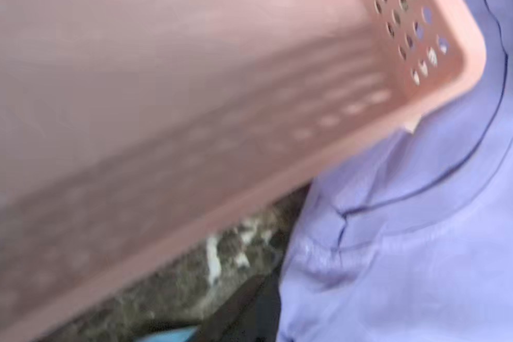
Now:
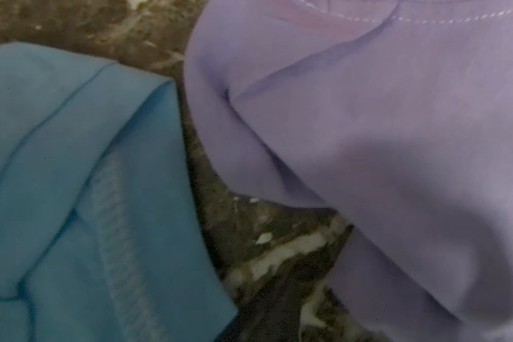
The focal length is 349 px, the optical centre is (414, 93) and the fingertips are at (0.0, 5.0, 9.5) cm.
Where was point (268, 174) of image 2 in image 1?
out of view
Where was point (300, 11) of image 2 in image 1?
[327, 274]
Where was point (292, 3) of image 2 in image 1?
[321, 271]
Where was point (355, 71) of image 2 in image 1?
[360, 297]
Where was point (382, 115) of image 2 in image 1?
[381, 323]
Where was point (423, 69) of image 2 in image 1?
[400, 284]
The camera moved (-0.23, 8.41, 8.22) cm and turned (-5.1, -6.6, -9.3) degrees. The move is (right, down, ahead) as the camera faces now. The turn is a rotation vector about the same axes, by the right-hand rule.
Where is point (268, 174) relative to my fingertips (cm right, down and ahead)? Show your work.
Same point in image 1: out of view, so can't triangulate
Depth ≈ 10.2 cm
Right of the camera ≈ -4.2 cm
Down from the camera ≈ 2.2 cm
From the fingertips = (right, down, depth) - fingertips = (-4.2, 2.2, 10.2) - (0.0, 5.0, 9.5) = (-4.2, -2.8, 0.7) cm
Between the fingers? no
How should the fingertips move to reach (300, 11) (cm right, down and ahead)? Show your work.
Same point in image 1: (327, 274)
Lens distortion: small, but non-square pixels can throw off triangulation
Depth ≈ 10.9 cm
Right of the camera ≈ -3.6 cm
Down from the camera ≈ -2.4 cm
From the fingertips = (right, down, depth) - fingertips = (-3.6, -2.4, 10.9) - (0.0, 5.0, 9.5) = (-3.6, -7.4, 1.4) cm
Between the fingers? no
